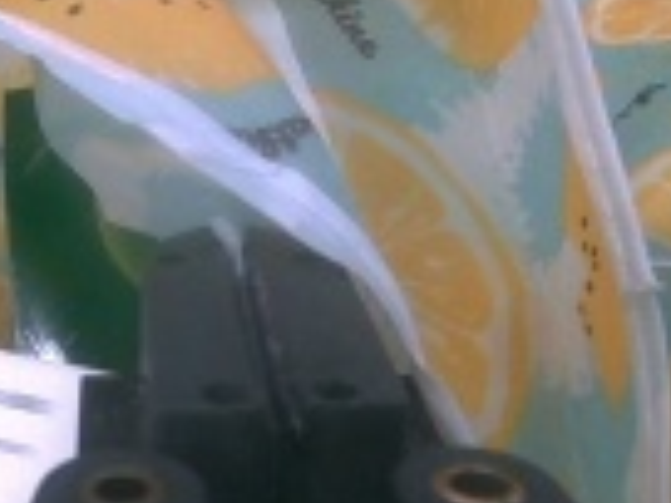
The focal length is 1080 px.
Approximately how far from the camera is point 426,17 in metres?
0.147

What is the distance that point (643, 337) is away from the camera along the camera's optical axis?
0.129 meters

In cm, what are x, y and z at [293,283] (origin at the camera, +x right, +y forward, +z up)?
(-0.4, 9.6, -0.3)

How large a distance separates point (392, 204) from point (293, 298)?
4.6cm

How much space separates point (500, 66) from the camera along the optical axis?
143mm

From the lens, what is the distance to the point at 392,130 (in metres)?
0.143

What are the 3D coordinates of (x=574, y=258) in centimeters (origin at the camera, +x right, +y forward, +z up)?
(2.7, 13.4, -0.1)

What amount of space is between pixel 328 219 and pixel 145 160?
2.3 centimetres

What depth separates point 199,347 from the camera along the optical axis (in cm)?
8.6

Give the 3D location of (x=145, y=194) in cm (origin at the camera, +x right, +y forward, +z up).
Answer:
(-2.2, 12.1, 0.6)

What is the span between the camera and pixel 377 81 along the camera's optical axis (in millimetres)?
145

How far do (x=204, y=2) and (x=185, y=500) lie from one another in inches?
3.68

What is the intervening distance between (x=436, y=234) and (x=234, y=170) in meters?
0.036

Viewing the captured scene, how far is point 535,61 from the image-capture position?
0.142 m

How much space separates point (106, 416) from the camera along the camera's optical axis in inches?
3.40

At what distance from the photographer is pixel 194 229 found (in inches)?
4.53

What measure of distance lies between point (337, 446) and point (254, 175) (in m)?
0.040
